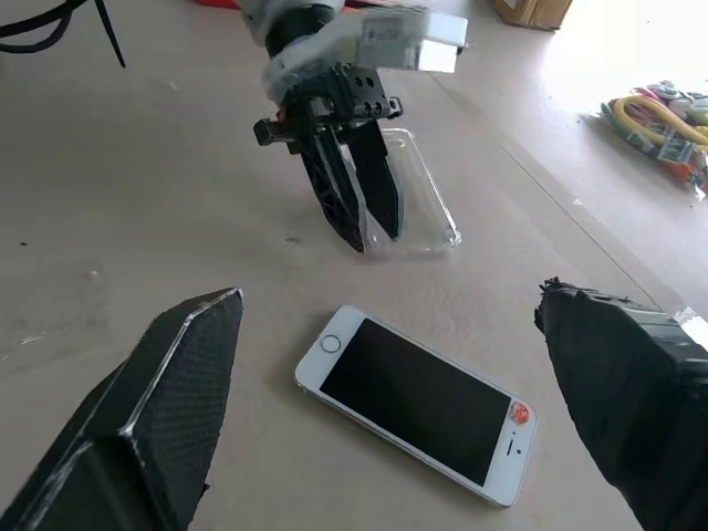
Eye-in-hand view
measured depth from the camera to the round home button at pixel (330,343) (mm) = 231
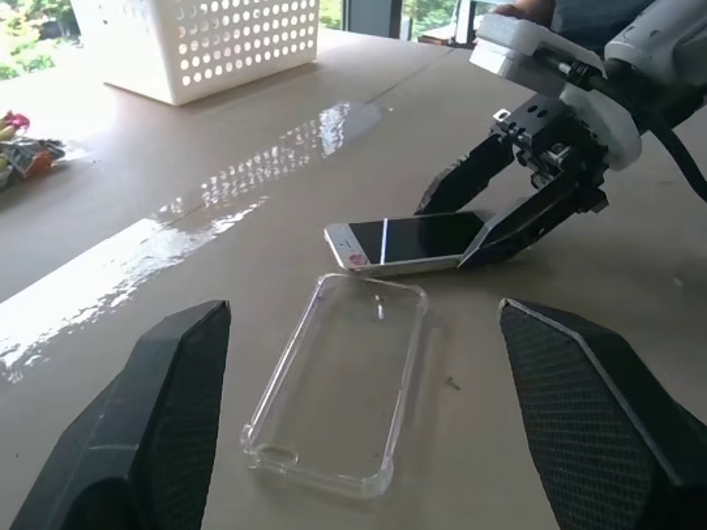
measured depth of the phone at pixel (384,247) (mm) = 298
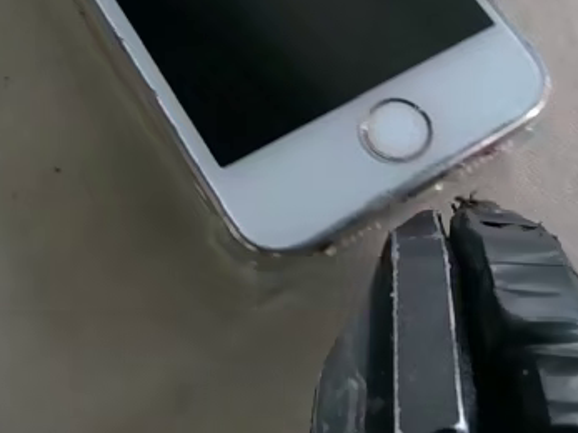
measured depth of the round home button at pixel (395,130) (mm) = 106
